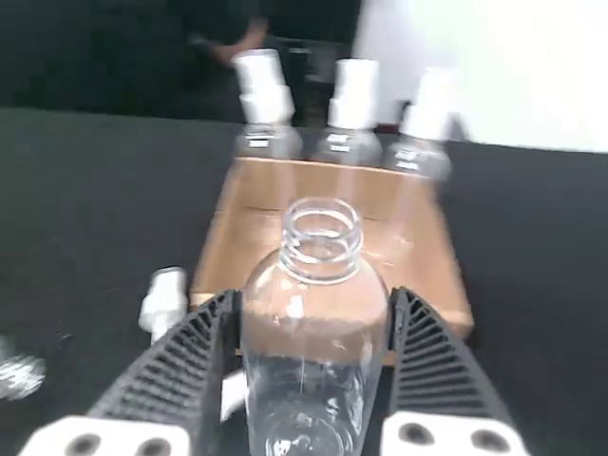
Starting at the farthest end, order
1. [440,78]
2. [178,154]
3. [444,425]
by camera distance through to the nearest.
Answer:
1. [178,154]
2. [440,78]
3. [444,425]

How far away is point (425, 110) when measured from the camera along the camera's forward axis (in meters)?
0.275

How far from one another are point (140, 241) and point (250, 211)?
8.4 centimetres

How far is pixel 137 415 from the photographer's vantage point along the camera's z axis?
8.3 centimetres

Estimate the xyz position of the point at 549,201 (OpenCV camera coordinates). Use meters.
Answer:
(0.227, -0.020, 0.392)

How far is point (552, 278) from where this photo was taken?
0.326 m

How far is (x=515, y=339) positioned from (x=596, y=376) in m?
0.050

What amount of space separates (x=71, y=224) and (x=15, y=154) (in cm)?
11.6

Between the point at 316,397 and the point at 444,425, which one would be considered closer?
the point at 444,425

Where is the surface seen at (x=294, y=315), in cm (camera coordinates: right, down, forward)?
(-0.1, 2.4, 11.2)

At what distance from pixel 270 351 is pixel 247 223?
0.711 ft

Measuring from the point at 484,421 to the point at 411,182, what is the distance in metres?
0.241

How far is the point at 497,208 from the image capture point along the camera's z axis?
1.251 ft

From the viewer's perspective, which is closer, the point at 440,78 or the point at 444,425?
the point at 444,425

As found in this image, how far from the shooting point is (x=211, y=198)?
35.8cm

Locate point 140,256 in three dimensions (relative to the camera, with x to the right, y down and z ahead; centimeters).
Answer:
(-11.4, 2.4, 31.0)

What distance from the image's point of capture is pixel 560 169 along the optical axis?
16.86 inches

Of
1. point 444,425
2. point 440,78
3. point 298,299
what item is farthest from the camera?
point 440,78

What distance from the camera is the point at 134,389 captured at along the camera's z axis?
89 millimetres

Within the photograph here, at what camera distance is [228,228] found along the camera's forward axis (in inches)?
11.51

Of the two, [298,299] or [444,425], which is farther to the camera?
[298,299]

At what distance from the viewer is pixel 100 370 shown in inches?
9.84

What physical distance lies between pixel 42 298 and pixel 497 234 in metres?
0.342
